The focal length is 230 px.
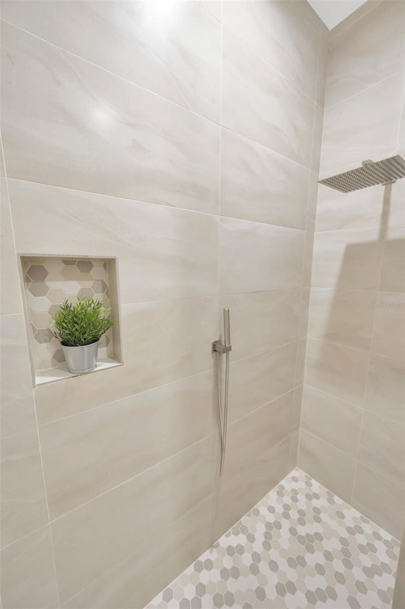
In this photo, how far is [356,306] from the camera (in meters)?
1.25

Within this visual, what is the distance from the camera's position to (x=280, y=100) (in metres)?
1.04

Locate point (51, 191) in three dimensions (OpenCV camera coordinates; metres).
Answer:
(-0.38, -0.28, 0.59)

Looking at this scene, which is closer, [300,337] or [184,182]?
[184,182]

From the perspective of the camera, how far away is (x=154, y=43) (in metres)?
0.69

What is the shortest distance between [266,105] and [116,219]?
85 centimetres

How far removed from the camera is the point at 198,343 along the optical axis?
94cm

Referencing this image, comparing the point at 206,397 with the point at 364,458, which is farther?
the point at 364,458

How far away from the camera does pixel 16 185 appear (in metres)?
0.54

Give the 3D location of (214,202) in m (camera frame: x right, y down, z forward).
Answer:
(0.04, -0.39, 0.90)

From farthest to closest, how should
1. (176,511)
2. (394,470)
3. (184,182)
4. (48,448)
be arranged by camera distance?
(394,470)
(176,511)
(184,182)
(48,448)

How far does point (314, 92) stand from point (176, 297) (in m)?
1.29

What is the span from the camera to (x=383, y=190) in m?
1.11

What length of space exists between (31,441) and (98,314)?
0.38m

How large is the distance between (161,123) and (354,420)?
1675 mm

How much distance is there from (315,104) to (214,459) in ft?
6.02

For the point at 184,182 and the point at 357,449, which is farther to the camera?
the point at 357,449

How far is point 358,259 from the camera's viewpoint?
1224 millimetres

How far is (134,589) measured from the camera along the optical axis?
0.92 meters

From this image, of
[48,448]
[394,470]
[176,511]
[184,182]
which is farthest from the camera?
[394,470]

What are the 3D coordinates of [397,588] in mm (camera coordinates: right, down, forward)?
(452, 656, 541)

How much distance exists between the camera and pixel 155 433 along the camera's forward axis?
34.3 inches

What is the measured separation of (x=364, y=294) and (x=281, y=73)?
3.60ft
